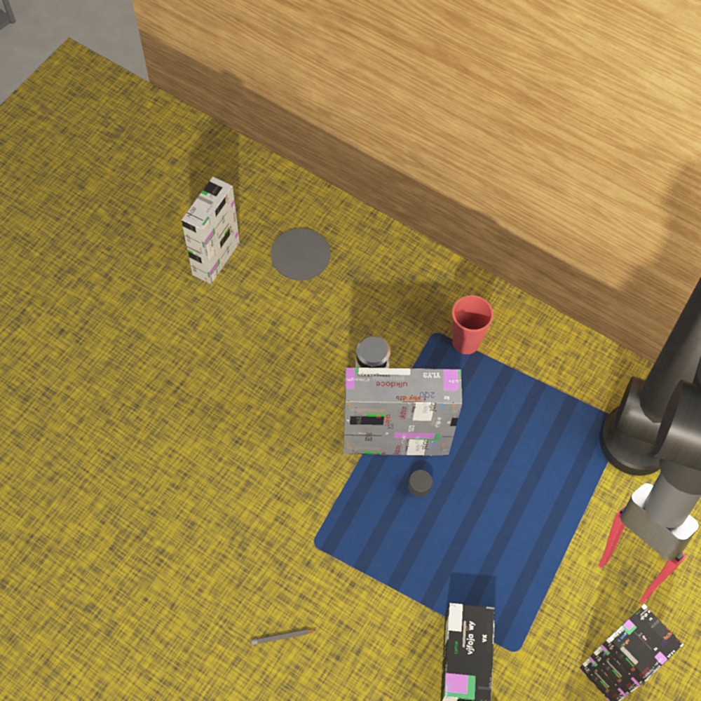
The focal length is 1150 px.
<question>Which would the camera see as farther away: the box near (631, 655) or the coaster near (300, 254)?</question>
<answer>The more distant is the coaster.</answer>
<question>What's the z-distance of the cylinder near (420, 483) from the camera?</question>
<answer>The camera is 5.9 ft from the cylinder near (420, 483).</answer>
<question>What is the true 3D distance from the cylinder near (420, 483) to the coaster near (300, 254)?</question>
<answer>1.6 ft or so.</answer>
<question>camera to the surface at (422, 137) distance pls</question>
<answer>That's 7.1 ft.</answer>
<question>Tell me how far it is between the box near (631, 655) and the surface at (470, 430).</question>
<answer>My estimate is 1.6 ft.</answer>
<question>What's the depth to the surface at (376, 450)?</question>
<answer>Estimated at 6.0 ft.</answer>
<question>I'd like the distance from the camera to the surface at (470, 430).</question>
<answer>The camera is 6.1 ft from the surface at (470, 430).</answer>
